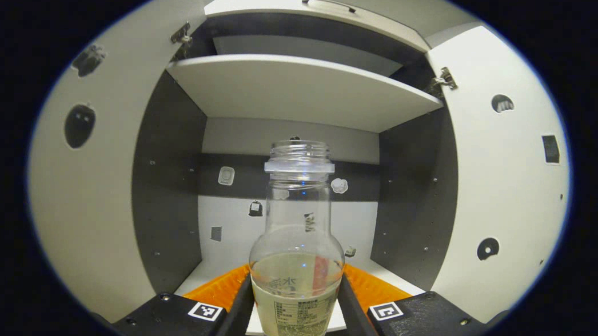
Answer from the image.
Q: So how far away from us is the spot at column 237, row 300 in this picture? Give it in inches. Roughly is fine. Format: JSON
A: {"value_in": 3}
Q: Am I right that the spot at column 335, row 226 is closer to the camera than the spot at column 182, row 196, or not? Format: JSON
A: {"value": false}
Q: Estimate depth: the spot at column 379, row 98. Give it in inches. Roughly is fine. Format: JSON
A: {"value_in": 12}
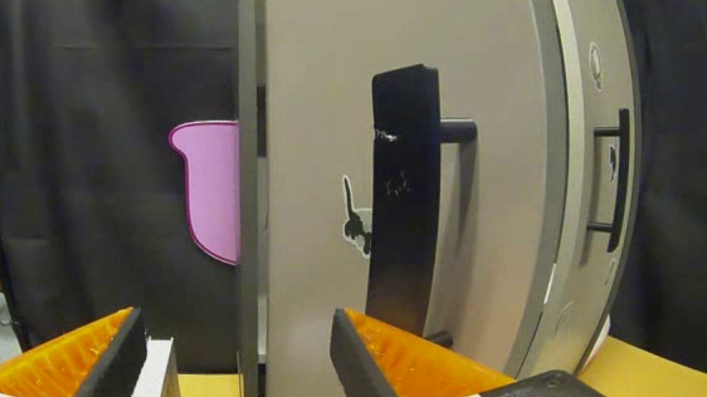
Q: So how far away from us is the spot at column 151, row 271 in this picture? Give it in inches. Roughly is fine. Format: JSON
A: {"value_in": 25}
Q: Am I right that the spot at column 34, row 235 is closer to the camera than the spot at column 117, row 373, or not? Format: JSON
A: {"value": false}
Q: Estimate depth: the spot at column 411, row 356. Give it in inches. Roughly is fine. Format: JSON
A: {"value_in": 5}
